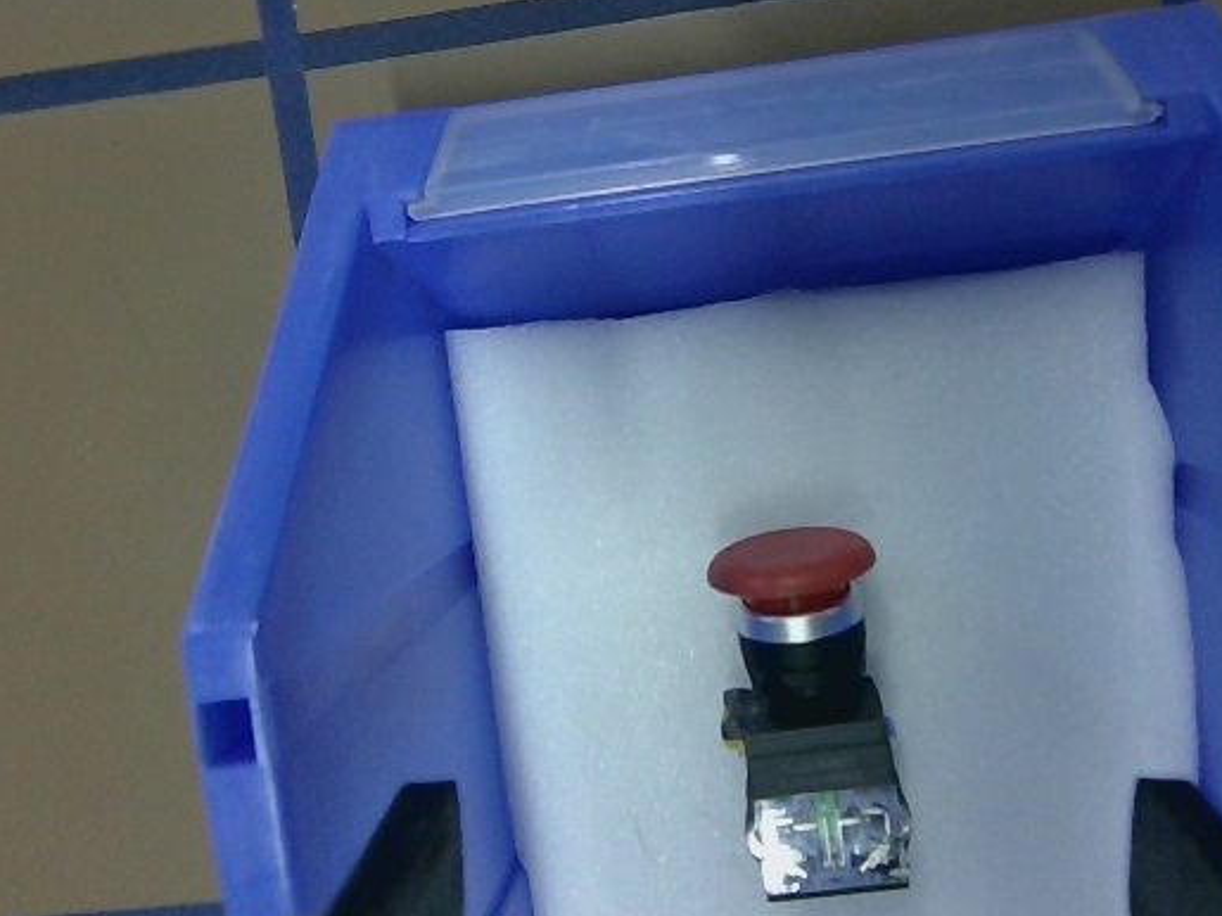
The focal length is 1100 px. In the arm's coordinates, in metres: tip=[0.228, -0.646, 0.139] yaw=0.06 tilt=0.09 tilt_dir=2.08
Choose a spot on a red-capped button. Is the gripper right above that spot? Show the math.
Red-capped button: at (796, 570)
Spot straight below the gripper: (795, 657)
Offset right in the picture ≈ 0.000 m
Offset up in the picture ≈ 0.020 m
Picture right, in the arm's axes = (cos(yaw), sin(yaw)) = (cos(0.06), sin(0.06)) = (0.998, 0.060)
Picture up, in the arm's axes = (-sin(yaw), cos(yaw)) = (-0.060, 0.998)
Move = offset right × picture right + offset up × picture up = 0.000 × (0.998, 0.060) + 0.020 × (-0.060, 0.998) = (-0.001, 0.020) m
Target = tip + move = (0.228, -0.646) + (-0.001, 0.020) = (0.227, -0.626) m
Distance to move = √((-0.001)² + 0.020²) = 0.02002 m
Lined up (within 0.02 m)? 0.02002 ≥ 0.02, so no
